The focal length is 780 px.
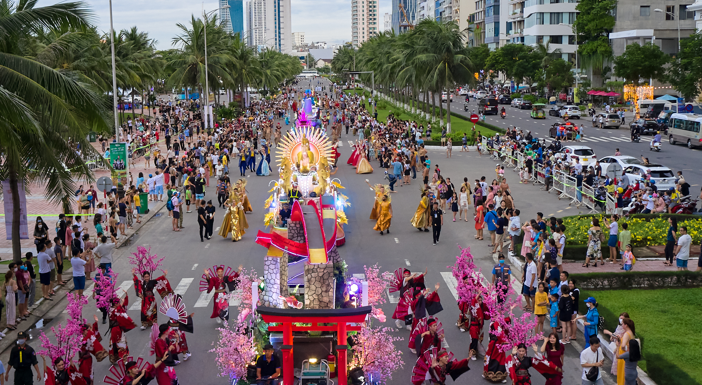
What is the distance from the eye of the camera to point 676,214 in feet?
83.1

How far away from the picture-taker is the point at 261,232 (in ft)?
42.4

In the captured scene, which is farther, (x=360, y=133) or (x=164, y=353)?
(x=360, y=133)

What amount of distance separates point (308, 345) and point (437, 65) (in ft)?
154

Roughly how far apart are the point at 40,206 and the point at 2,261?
31.6 ft

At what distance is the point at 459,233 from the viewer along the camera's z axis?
26.3m

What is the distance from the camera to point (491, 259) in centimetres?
2270

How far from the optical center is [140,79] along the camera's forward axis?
67.0 metres

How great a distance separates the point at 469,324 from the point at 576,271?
6.03 metres

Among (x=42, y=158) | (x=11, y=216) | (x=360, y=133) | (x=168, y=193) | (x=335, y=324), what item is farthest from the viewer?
(x=360, y=133)

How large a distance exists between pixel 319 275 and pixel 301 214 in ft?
3.59

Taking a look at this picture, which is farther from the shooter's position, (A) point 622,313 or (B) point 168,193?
(B) point 168,193

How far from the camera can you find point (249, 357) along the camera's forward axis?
12216 millimetres

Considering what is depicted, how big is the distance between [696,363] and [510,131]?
35.7 meters

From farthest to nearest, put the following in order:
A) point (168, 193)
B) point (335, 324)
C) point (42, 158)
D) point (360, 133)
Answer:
point (360, 133), point (168, 193), point (42, 158), point (335, 324)

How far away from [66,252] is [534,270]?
13973 millimetres

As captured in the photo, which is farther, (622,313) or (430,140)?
(430,140)

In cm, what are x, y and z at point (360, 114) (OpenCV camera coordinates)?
(74, -638, 6450)

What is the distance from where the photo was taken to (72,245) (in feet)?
65.3

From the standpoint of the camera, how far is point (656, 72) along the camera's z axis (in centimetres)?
7665

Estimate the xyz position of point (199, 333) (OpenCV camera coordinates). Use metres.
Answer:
(-3.21, 2.96, 16.34)

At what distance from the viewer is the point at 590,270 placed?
2087 centimetres

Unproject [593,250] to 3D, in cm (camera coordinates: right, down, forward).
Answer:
(641, 154, 2113)
